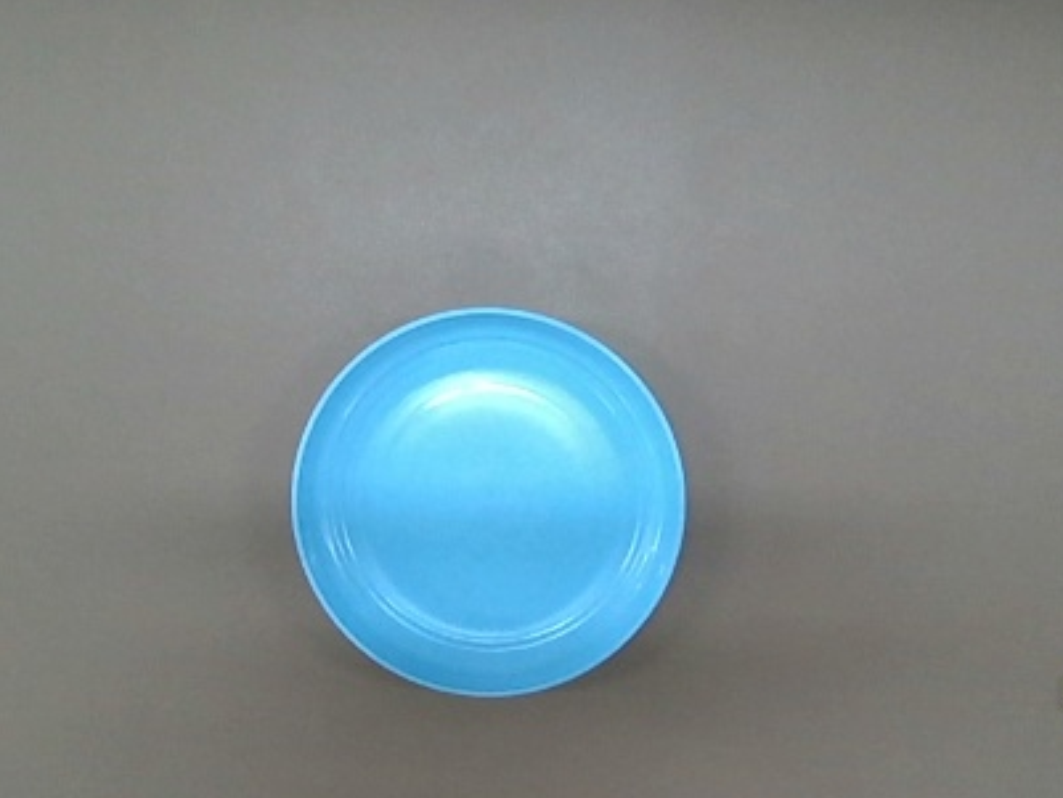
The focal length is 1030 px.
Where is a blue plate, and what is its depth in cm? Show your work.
Location: (486, 499)
Endpoints: (292, 502), (685, 502)
Apparent span = 685 - 292 = 393 px
Real span: about 19.7 cm
Depth = focal length * real span / apparent span = 1030 * 19.7 / 393 = 51.6 cm
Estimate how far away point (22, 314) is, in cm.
53.3
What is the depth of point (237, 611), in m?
0.55
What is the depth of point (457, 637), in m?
0.54
